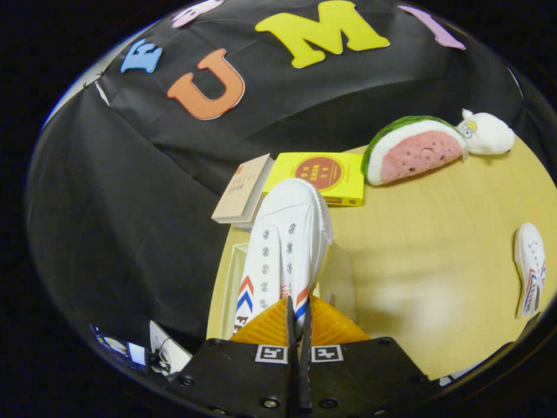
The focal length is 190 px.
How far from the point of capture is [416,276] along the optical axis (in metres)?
0.22

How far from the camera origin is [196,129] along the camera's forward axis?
2.217ft

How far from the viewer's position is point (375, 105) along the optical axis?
482 mm

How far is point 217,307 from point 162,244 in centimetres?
53.9

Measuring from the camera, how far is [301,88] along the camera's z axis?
49.8 centimetres

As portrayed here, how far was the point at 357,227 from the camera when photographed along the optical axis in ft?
1.16

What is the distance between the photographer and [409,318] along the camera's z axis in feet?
0.60

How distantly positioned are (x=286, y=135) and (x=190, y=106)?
0.43 metres

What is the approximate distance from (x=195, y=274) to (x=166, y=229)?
12.34 inches

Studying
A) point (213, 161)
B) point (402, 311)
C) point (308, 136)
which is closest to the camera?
point (402, 311)

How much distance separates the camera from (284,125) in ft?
2.06

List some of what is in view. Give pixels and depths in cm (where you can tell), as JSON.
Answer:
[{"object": "yellow book", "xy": [328, 174]}, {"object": "white canvas shoe", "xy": [290, 232]}, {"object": "white plush toy", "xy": [487, 133]}, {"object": "wooden table", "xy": [438, 261], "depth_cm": 21.1}, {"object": "watermelon plush", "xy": [415, 151]}, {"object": "beige book", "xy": [244, 188]}]

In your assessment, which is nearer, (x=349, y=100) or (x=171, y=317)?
(x=349, y=100)

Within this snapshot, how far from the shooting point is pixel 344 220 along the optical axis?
0.38 meters

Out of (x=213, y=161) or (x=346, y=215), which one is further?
(x=213, y=161)

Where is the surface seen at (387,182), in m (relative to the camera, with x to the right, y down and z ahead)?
(0.233, -0.069, 0.351)

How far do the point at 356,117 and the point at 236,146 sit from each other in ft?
1.60

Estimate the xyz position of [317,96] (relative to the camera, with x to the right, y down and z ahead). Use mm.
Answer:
(112, -433, 508)
